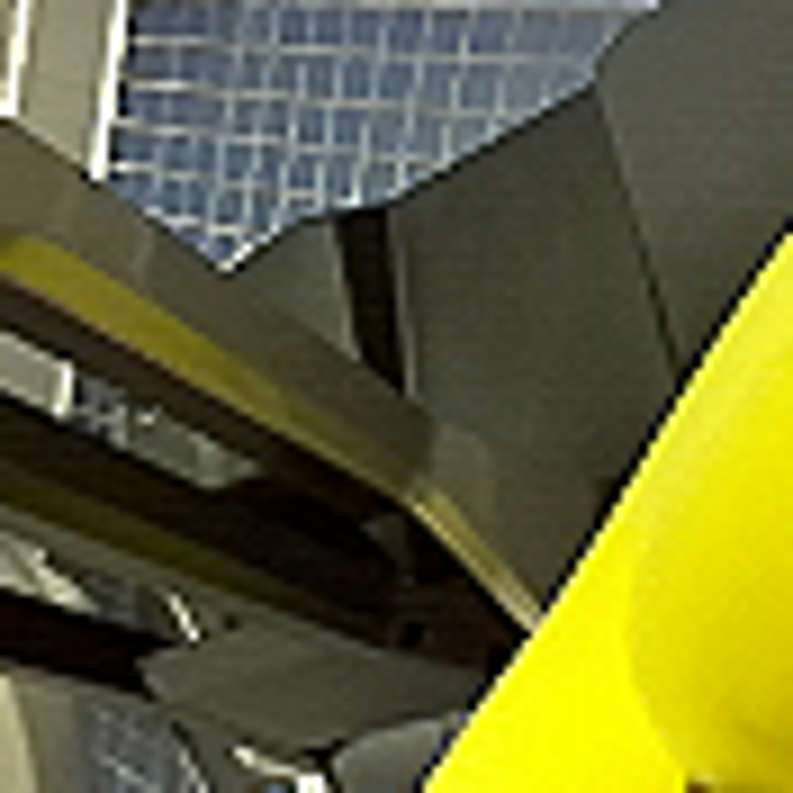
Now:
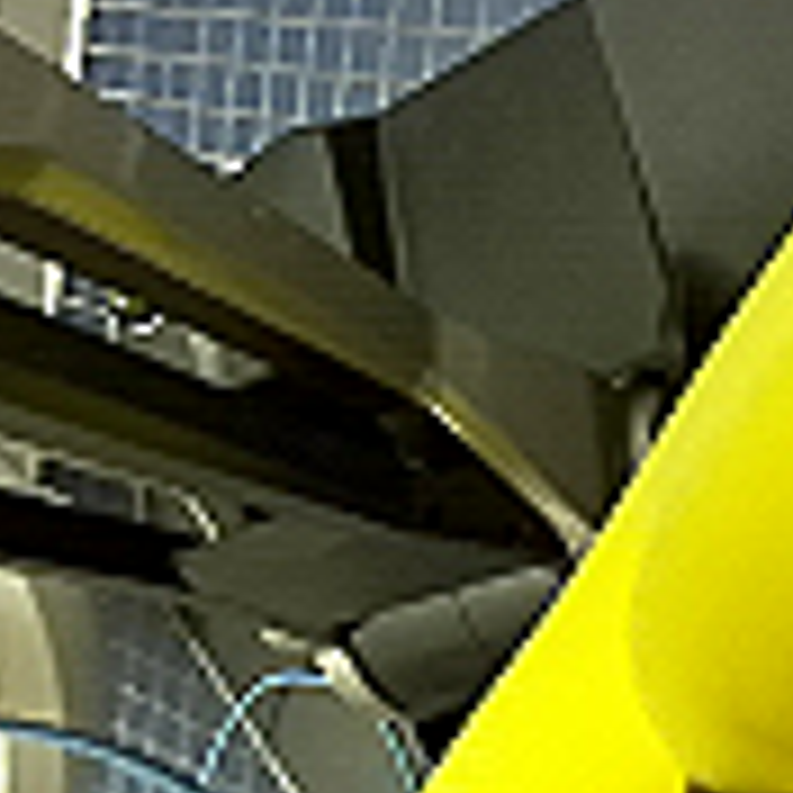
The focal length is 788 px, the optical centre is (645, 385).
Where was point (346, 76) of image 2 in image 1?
[361, 164]
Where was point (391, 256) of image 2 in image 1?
[398, 348]
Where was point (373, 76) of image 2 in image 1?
[391, 158]
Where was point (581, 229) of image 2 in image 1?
[589, 322]
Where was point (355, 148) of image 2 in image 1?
[364, 239]
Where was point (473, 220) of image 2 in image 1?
[480, 312]
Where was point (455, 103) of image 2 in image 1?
[466, 193]
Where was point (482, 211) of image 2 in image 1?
[489, 303]
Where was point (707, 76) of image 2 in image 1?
[717, 169]
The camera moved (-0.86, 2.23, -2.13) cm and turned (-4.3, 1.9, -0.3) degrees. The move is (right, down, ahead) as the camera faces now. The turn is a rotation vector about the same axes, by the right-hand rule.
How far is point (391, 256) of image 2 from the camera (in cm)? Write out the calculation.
Match in image 1: (398, 348)
Lens distortion: small
With the camera's turn undone = (398, 348) rotated by (4.3, -1.9, 0.3) degrees = (368, 286)
Shift in y = 286 - 256 = 30 px
Pixels from centre = 286 - 385 = -99 px
Depth = (focal length · move down - pixels from centre · move ahead) / shift = (788 · 2.23 - (-99) · (-2.13)) / 30 = (1757.24 - 210.87) / 30 = 1546.37 / 30 = 51.5 cm
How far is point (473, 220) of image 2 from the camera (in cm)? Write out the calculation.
Match in image 1: (480, 312)
Lens distortion: small
With the camera's turn undone = (480, 312) rotated by (4.3, -1.9, 0.3) degrees = (451, 250)
Shift in y = 250 - 220 = 30 px
Pixels from centre = 250 - 385 = -135 px
Depth = (focal length · move down - pixels from centre · move ahead) / shift = (788 · 2.23 - (-135) · (-2.13)) / 30 = (1757.24 - 287.55) / 30 = 1469.69 / 30 = 49.0 cm
